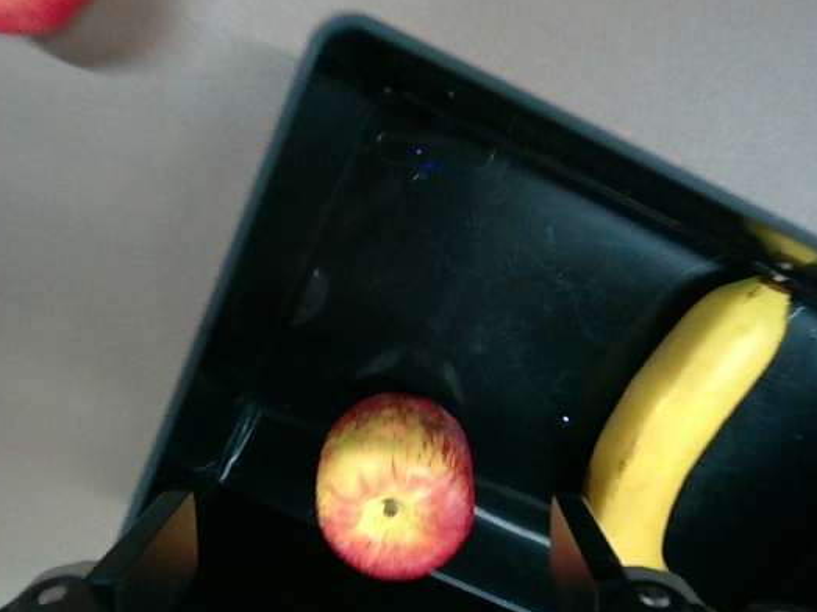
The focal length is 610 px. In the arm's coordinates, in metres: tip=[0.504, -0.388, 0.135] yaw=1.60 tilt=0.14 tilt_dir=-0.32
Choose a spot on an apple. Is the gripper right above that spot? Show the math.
Apple: at (394, 475)
Going straight down, the gripper lands at: (404, 361)
Gap right in the picture ≈ -0.001 m
Gap up in the picture ≈ -0.026 m
Picture right, in the arm's axes = (cos(yaw), sin(yaw)) = (cos(1.60), sin(1.60)) = (-0.029, 1.000)
Picture up, in the arm's axes = (-sin(yaw), cos(yaw)) = (-1.000, -0.029)
Move = gap right × picture right + gap up × picture up = -0.001 × (-0.029, 1.000) + (-0.026) × (-1.000, -0.029) = (0.026, 0.000) m
Goal = tip + move = (0.504, -0.388) + (0.026, 0.000) = (0.530, -0.388) m
Distance to move = √(0.026² + 0.000²) = 0.026 m
Lined up (within 0.02 m)? 0.026 ≥ 0.02, so no
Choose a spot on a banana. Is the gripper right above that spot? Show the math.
Banana: at (716, 353)
Going straight down, the gripper lands at: (404, 361)
Gap right in the picture ≈ 0.135 m
Gap up in the picture ≈ 0.016 m
Picture right, in the arm's axes = (cos(yaw), sin(yaw)) = (cos(1.60), sin(1.60)) = (-0.029, 1.000)
Picture up, in the arm's axes = (-sin(yaw), cos(yaw)) = (-1.000, -0.029)
Move = gap right × picture right + gap up × picture up = 0.135 × (-0.029, 1.000) + 0.016 × (-1.000, -0.029) = (-0.020, 0.135) m
Goal = tip + move = (0.504, -0.388) + (-0.020, 0.135) = (0.484, -0.253) m
Distance to move = √((-0.020)² + 0.135²) = 0.136 m
Lined up (within 0.02 m)? 0.136 ≥ 0.02, so no
